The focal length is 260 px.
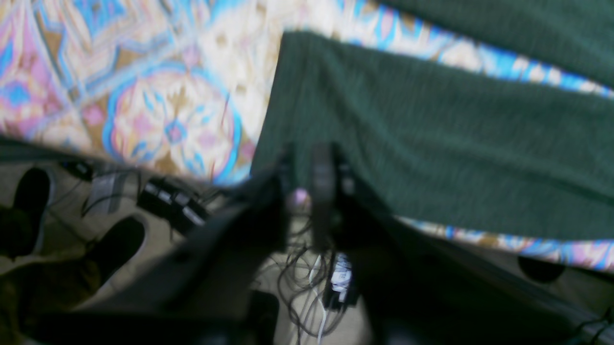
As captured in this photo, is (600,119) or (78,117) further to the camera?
(600,119)

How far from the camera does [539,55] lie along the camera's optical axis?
0.657 feet

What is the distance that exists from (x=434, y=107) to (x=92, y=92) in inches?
9.34

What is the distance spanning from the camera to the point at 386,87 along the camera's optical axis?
0.619 ft

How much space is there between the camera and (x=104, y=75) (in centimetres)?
16.9

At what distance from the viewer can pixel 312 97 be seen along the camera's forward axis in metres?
0.184

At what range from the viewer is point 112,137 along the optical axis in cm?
17.3

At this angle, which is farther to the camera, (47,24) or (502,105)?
(502,105)

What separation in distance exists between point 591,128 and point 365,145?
7.66 inches

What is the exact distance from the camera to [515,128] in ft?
0.671

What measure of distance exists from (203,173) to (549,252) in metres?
0.291

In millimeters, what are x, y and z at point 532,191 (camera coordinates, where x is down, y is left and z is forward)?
(14, -179, 210)

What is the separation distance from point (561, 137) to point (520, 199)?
0.062 metres

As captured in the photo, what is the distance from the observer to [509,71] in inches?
7.84

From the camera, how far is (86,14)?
0.165 m

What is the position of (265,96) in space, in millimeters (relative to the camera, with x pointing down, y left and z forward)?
(-55, 32, 181)

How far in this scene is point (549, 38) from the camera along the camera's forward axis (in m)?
0.199

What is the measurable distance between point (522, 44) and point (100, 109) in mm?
309

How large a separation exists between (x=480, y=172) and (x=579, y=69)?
0.117 metres

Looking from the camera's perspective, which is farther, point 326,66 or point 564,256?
point 564,256

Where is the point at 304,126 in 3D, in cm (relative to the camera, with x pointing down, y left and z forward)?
(-3.5, 0.5, 18.5)
